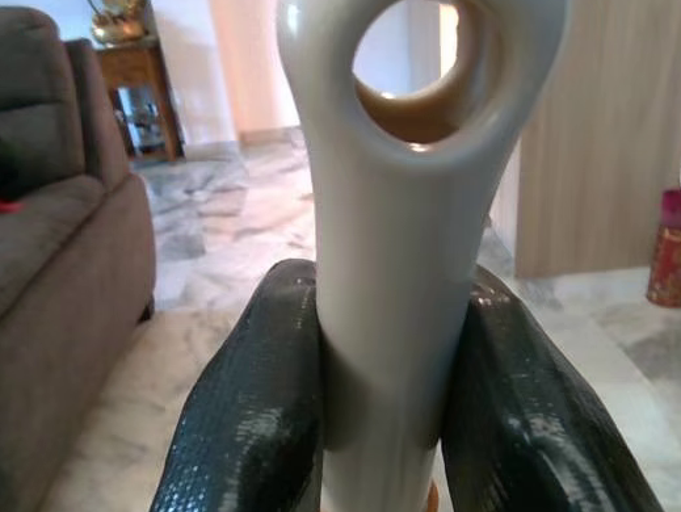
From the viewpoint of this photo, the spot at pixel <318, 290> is 2.8 inches away.
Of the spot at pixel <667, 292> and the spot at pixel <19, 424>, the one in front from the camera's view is the spot at pixel <19, 424>.
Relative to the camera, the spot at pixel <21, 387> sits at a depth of 35.8 inches.
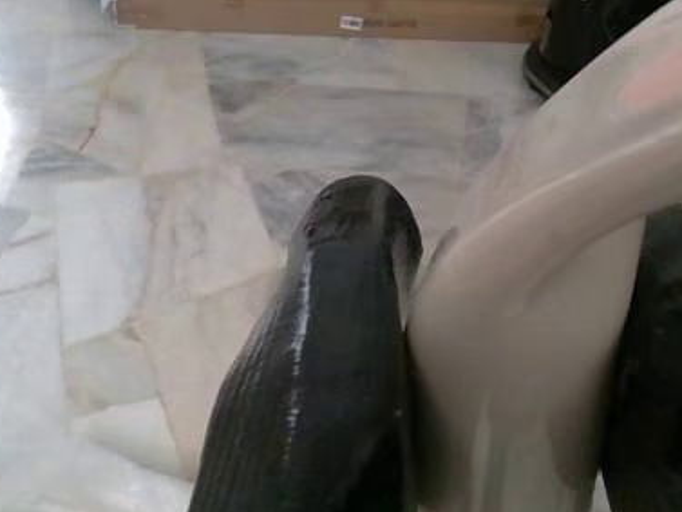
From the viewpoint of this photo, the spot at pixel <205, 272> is 42.6 inches away.
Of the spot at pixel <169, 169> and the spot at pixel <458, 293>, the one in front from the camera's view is the spot at pixel <458, 293>.
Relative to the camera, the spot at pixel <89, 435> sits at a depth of 34.6 inches.
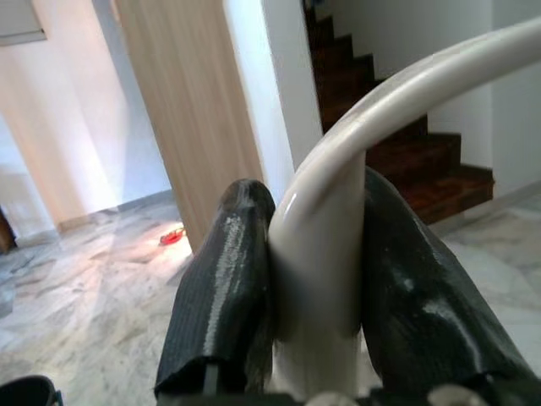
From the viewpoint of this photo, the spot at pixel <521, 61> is 3.5 inches away.
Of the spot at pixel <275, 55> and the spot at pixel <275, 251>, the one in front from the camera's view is the spot at pixel <275, 251>.
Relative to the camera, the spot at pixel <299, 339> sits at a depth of 2.9 inches.
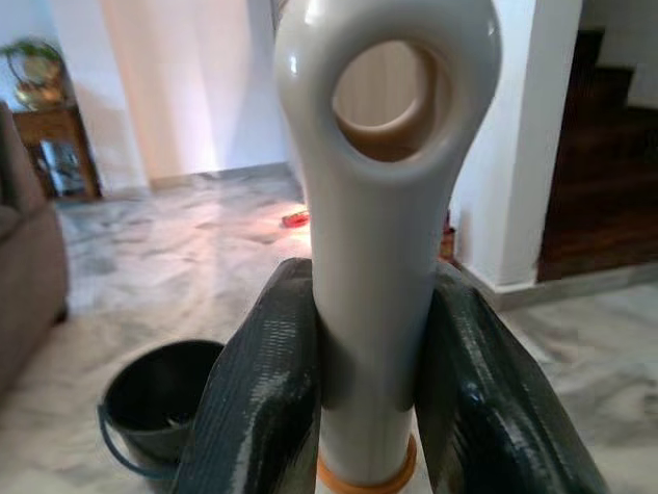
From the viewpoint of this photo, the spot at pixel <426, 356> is 3.1 inches away.
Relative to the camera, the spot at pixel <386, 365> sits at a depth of 2.9 inches.
